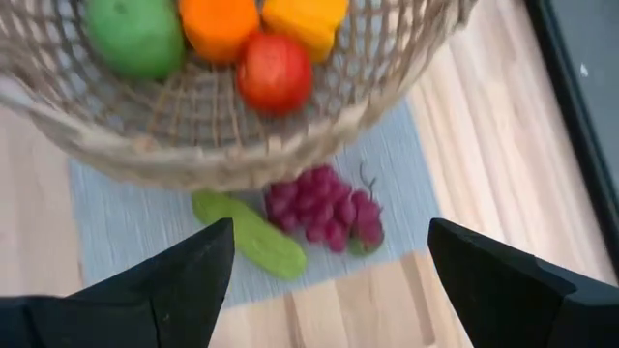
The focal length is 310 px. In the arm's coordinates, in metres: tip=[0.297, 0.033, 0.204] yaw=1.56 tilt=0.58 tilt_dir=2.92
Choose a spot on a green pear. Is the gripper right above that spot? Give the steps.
Green pear: at (133, 37)
Going straight down, the gripper lands at: (291, 236)
Gap right in the image ≈ -0.137 m
Gap up in the image ≈ 0.159 m
Image right, in the arm's axes = (cos(yaw), sin(yaw)) = (cos(1.56), sin(1.56)) = (0.011, 1.000)
Image up, in the arm's axes = (-sin(yaw), cos(yaw)) = (-1.000, 0.011)
Move = gap right × image right + gap up × image up = -0.137 × (0.011, 1.000) + 0.159 × (-1.000, 0.011) = (-0.161, -0.135) m
Target = tip + move = (0.297, 0.033) + (-0.161, -0.135) = (0.136, -0.102) m
Distance to move = √((-0.161)² + (-0.135)²) = 0.210 m
Lined up (within 0.02 m)? 0.210 ≥ 0.02, so no
